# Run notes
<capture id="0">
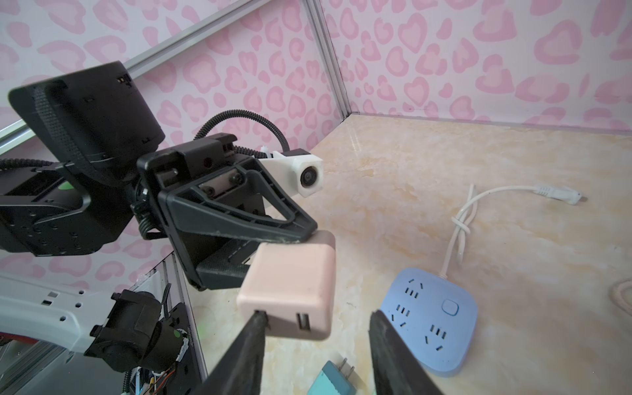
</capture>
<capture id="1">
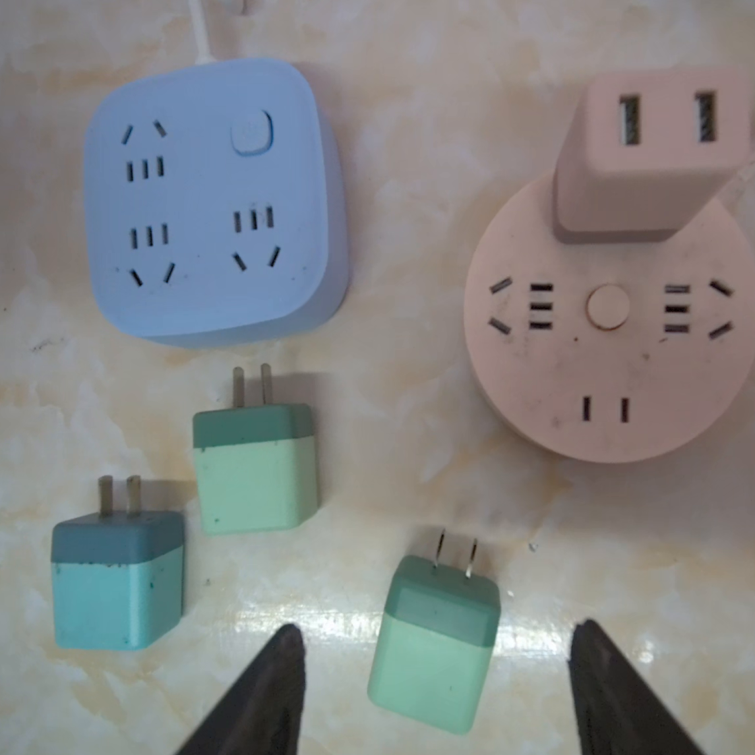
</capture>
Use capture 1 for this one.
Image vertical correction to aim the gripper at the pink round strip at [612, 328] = up
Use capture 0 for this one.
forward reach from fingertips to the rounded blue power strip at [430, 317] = 4 inches
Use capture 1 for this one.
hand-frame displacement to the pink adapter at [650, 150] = right 2 inches, up 4 inches, forward 2 inches
